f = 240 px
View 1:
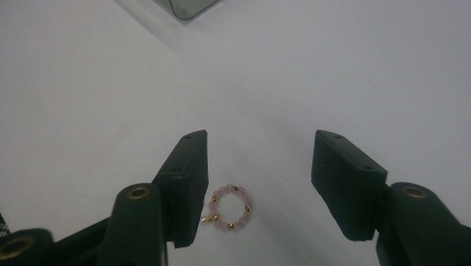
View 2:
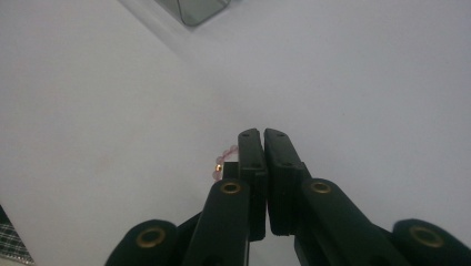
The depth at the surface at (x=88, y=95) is 18.7 centimetres.
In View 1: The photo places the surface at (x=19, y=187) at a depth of 15.7 centimetres.
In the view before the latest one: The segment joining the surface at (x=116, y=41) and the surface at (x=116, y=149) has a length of 10.3 centimetres.
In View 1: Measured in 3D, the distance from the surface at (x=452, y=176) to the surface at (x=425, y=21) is 14.0 centimetres.
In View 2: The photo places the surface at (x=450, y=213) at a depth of 16.6 centimetres.
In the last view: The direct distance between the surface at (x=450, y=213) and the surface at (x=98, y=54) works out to 29.4 centimetres.
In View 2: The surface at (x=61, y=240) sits 14.6 centimetres from the camera.
